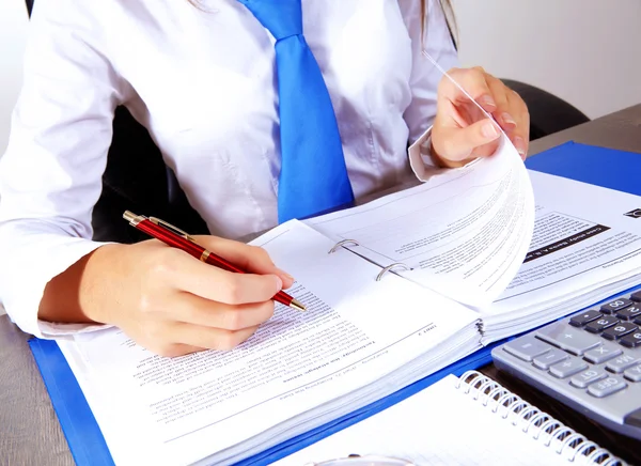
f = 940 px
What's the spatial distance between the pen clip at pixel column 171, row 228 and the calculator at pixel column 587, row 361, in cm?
The vector from the pen clip at pixel column 171, row 228 to the calculator at pixel column 587, row 361 has a length of 29.1 centimeters.
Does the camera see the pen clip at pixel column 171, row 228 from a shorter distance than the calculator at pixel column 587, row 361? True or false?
False.
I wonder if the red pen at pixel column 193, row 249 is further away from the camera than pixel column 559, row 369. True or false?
True.
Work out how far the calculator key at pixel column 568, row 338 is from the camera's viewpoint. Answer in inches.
In camera coordinates, the calculator key at pixel column 568, row 338 has a depth of 22.3 inches.
